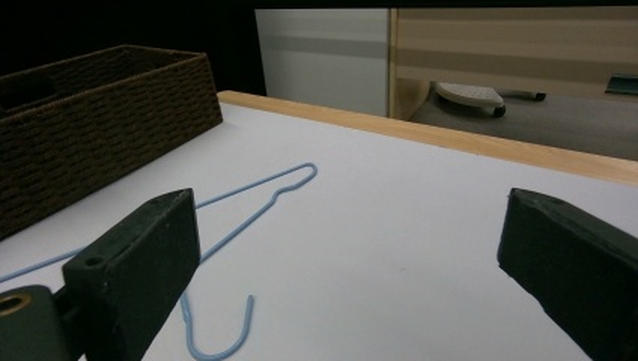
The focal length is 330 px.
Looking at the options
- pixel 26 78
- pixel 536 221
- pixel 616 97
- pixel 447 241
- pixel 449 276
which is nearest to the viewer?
pixel 536 221

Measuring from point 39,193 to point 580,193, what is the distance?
0.611 m

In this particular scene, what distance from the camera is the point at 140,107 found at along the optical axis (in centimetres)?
45.7

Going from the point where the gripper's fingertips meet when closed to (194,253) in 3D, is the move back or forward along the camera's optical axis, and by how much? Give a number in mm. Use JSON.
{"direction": "back", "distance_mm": 27}

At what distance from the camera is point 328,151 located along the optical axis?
1.538 feet

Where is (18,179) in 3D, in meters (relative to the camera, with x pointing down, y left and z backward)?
(0.000, 0.341, -0.370)

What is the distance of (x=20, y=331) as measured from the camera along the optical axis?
0.047m

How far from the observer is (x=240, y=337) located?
250 mm

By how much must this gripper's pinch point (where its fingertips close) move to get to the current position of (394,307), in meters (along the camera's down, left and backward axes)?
(0.095, -0.052, -0.146)

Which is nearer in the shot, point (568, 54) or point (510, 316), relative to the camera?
point (510, 316)

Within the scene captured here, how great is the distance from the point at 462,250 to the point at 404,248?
5.2 centimetres

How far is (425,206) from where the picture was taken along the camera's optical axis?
0.351m

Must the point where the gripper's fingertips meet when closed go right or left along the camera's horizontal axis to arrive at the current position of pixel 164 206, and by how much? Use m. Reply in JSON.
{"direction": "left", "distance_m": 0.044}

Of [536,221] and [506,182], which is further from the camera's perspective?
[506,182]

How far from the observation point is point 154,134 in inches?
19.00

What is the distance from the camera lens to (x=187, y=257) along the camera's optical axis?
82mm

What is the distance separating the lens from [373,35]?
143.5 centimetres

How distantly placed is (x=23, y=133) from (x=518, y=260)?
479 millimetres

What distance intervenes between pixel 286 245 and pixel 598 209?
0.310 m

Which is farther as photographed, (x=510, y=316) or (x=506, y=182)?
(x=506, y=182)

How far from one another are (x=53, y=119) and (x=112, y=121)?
0.063 metres

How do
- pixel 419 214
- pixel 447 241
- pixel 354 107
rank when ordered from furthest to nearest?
pixel 354 107, pixel 419 214, pixel 447 241

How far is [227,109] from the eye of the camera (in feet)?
2.097

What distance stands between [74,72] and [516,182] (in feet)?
2.397

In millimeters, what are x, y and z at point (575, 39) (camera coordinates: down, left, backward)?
(-473, -866, -1093)

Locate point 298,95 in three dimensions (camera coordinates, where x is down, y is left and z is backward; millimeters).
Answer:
(-468, 109, -1807)

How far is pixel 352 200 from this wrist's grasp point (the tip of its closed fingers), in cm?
26.2
